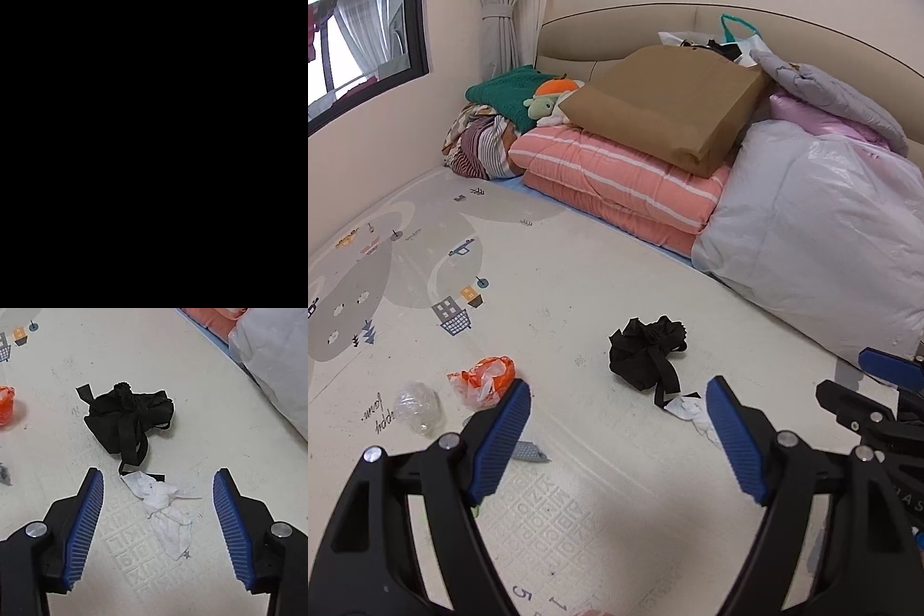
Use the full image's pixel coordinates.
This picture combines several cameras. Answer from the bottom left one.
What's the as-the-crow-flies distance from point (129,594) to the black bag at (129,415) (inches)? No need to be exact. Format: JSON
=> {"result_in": 9}
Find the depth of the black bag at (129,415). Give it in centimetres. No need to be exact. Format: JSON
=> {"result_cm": 37}
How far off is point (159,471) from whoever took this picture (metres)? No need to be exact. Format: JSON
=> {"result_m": 0.40}
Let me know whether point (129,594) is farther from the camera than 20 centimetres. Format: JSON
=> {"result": true}
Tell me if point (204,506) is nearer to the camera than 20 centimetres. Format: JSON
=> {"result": false}
